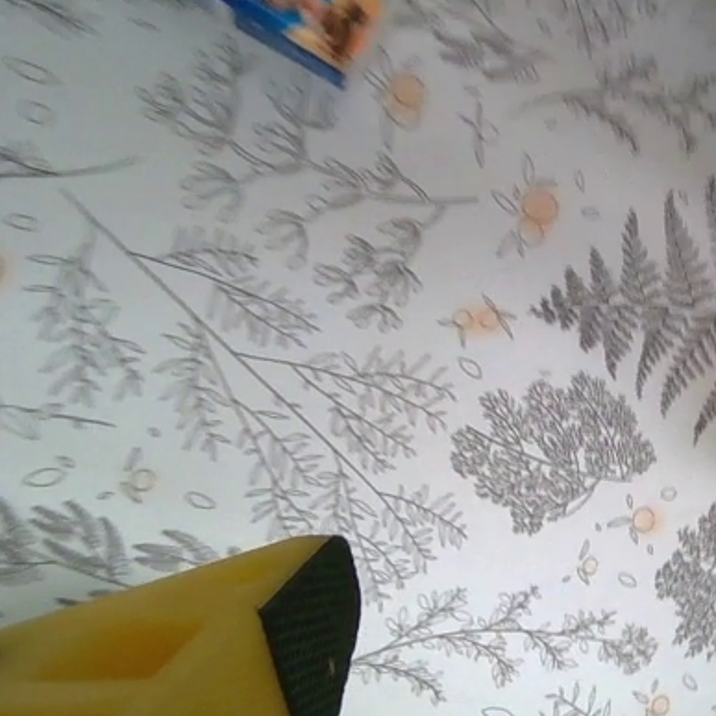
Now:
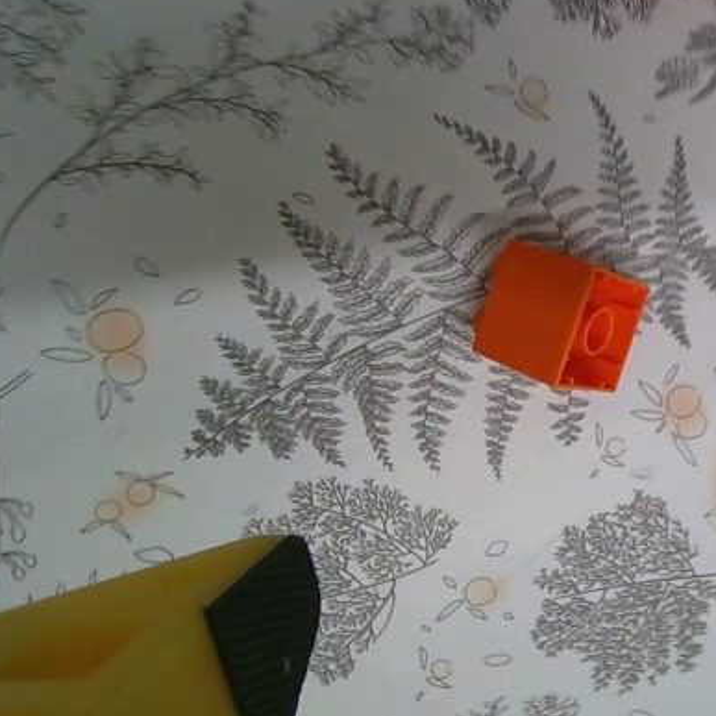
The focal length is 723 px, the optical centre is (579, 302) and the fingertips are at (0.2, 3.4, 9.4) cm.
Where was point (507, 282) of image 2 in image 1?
out of view
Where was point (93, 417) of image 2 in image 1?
[493, 250]
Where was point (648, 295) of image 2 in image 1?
out of view
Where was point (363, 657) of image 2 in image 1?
[549, 526]
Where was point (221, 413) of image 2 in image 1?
[566, 297]
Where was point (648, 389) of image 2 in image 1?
out of view
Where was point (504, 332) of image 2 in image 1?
out of view
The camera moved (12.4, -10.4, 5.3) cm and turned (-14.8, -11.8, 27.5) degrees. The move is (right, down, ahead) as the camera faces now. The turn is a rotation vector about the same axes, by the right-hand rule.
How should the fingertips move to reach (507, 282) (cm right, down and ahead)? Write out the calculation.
In image 1: out of view, so can't triangulate
Depth by eye ≈ 18.7 cm
Right of the camera = (x − centre x) × depth ÷ focal length = (507 − 579) × 18.7 ÷ 723 = -1.9 cm
Down from the camera = (y − centre y) × depth ÷ focal length = (282 − 302) × 18.7 ÷ 723 = -0.5 cm
Offset = (right, down, depth) − fingertips = (-1.9, -0.5, 18.7) − (0.2, 3.4, 9.4) = (-2.1, -3.9, 9.3) cm
Is that point where the fingertips would close? no
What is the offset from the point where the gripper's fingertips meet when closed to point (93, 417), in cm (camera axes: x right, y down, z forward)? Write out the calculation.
In image 1: (493, 250)
Lens distortion: small
With the camera's turn undone = (493, 250) rotated by (14.8, 11.8, -27.5) degrees = (576, 75)
Parallax in x = 576 − 93 = 483 px
Pixels from centre = 576 − 579 = -3 px
Depth = (focal length × move right − pixels from centre × move ahead) ÷ parallax = (723 × 12.4 − (-3) × 5.3) ÷ 483 = (8965.2 − (-15.9)) ÷ 483 = 8981.1 ÷ 483 = 18.6 cm
Right of the camera ≈ -12.7 cm
Down from the camera ≈ 3.0 cm
Offset = (right, down, depth) − fingertips = (-12.7, 3.0, 18.6) − (0.2, 3.4, 9.4) = (-12.9, -0.4, 9.2) cm
Is that point where the fingertips would close? no
